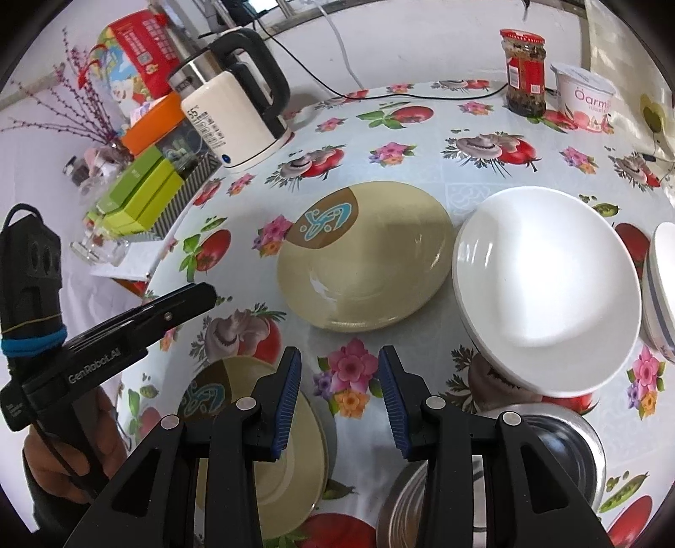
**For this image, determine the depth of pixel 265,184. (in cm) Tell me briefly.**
Looking through the camera, pixel 265,184 is about 34.8 cm away.

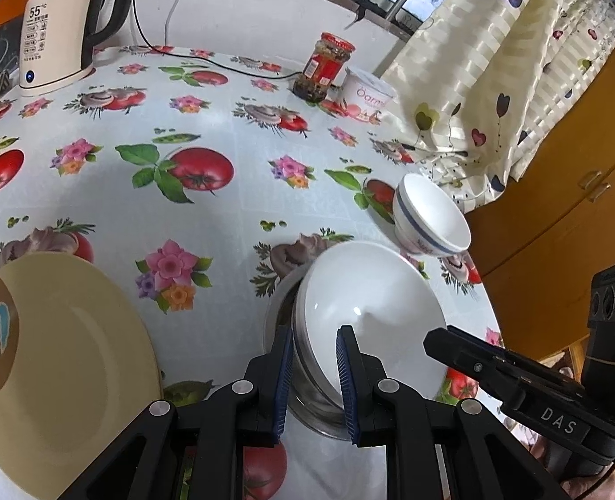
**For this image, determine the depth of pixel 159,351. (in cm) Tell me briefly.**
Looking through the camera, pixel 159,351 is about 14.8 cm away.

